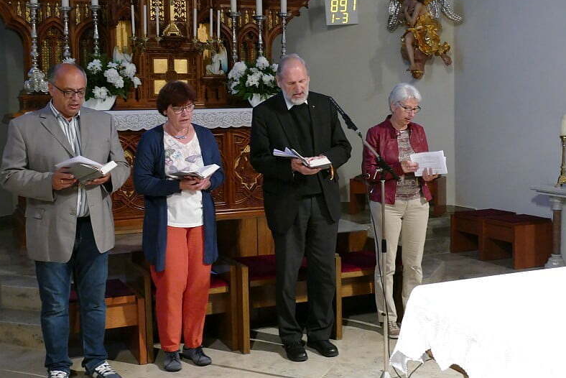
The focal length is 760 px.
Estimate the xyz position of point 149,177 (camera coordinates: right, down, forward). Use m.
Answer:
(-0.76, -0.07, 4.27)

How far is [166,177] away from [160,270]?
0.53 m

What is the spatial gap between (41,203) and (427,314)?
2.26 m

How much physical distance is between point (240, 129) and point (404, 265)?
249cm

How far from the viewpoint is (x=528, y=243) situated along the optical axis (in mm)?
6662

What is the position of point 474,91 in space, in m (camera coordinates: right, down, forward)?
(2.06, -1.05, 8.14)

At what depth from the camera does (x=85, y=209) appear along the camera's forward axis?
3986mm

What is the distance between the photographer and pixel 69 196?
12.9ft

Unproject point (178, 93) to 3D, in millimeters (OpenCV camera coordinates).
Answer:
(-584, -536, 4212)

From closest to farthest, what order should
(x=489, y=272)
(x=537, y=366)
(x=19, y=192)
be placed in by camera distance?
1. (x=537, y=366)
2. (x=19, y=192)
3. (x=489, y=272)

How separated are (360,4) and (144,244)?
502 cm

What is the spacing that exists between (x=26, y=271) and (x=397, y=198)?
2.74 metres

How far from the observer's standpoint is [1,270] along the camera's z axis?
217 inches

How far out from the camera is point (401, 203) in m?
4.82

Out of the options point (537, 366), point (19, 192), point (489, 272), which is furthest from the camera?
point (489, 272)

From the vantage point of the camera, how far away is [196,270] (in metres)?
4.40

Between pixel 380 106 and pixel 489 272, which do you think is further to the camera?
pixel 380 106

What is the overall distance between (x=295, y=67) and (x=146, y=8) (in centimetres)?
321

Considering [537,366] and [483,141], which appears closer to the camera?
[537,366]

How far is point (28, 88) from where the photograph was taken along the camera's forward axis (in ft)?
21.7

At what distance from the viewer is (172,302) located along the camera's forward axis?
4.37 metres

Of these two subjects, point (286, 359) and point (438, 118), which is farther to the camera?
point (438, 118)

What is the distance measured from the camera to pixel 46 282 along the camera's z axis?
13.0 feet
